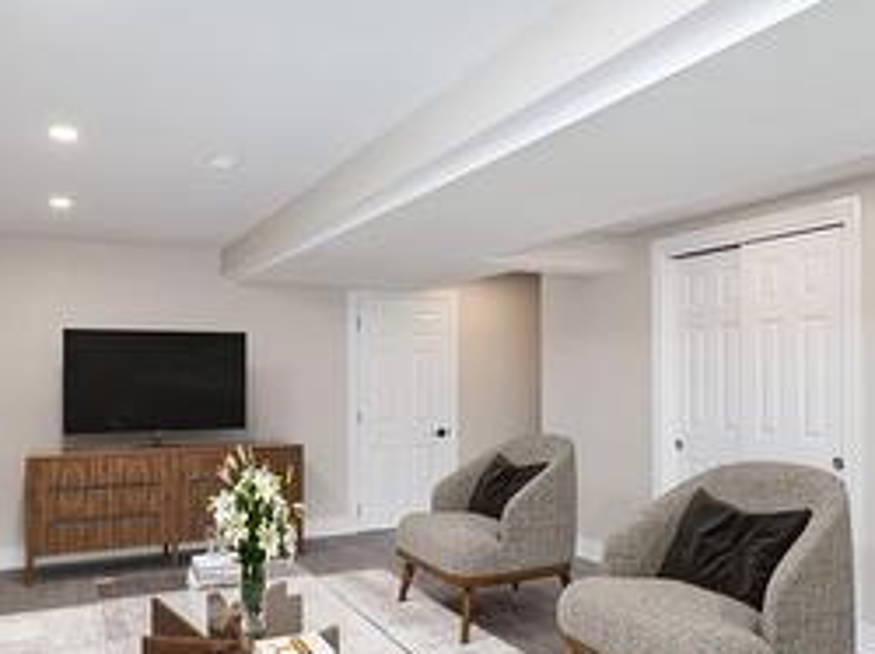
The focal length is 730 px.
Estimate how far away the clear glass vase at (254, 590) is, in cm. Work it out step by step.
Edges: (252, 555), (255, 638)
Physical size ≈ 28.7 cm
Size in the image = √((255 − 252)² + (638 − 555)²) = 83 px
Depth = focal length × physical size / size in the image = 730 × 28.7 / 83 = 252.4 cm
